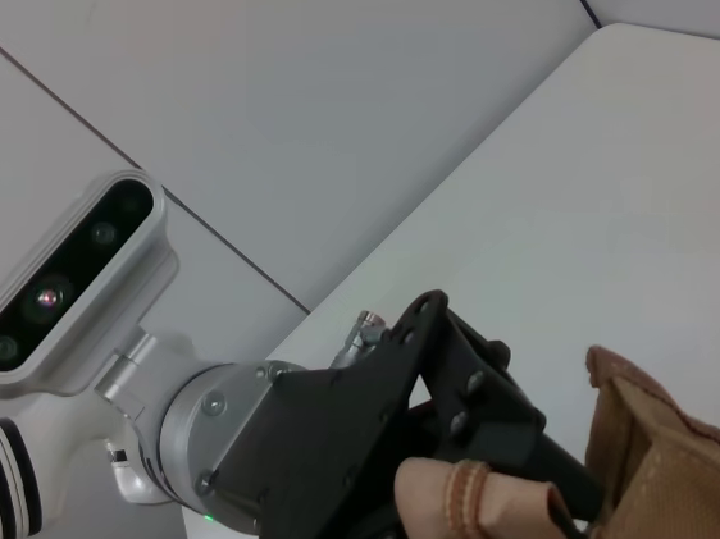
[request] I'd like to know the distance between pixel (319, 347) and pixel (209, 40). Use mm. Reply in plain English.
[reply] 286mm or so.
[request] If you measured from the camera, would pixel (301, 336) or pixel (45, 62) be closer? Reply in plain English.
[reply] The closer one is pixel (45, 62).
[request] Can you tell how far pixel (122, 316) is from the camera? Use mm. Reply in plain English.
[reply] About 282mm.
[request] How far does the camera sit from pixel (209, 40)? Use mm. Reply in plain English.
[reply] About 650mm.
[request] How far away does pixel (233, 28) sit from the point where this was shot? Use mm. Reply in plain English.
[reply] About 654mm.
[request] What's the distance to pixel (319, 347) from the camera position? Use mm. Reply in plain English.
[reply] Approximately 716mm.
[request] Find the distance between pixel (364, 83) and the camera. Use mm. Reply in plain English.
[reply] Maybe 712mm.
